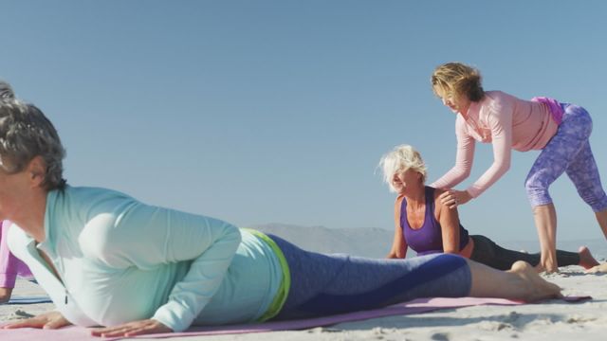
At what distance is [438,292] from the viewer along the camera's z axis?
10.4 ft

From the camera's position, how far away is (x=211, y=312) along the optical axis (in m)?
2.67

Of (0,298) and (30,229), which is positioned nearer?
(30,229)

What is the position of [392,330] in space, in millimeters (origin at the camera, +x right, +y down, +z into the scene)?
(392, 706, 2598)

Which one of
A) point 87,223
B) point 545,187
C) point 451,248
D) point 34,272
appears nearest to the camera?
point 87,223

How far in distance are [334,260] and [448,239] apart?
7.21ft

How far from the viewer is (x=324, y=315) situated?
2.97 m

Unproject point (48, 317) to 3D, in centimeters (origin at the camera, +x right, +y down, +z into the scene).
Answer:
(-130, 75, 299)

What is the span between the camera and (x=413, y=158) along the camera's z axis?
4906 mm

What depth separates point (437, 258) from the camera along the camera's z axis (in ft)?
10.3

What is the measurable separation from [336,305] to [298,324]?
287 mm

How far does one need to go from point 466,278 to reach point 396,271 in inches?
17.3

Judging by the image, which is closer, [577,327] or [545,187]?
[577,327]

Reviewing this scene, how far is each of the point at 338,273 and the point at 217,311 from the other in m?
0.60

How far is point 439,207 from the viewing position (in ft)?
16.0

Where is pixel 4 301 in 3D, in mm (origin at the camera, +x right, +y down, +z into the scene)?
(-2641, 1159, 5188)

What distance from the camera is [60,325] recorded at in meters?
2.92

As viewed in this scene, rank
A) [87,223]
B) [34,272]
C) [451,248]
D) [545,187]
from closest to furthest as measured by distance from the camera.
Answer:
[87,223] < [34,272] < [451,248] < [545,187]

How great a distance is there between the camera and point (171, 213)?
7.50ft

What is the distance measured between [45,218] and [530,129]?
4723mm

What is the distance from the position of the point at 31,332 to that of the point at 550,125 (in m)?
4.97

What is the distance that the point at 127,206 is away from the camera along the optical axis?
2232 millimetres

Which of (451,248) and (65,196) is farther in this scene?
(451,248)
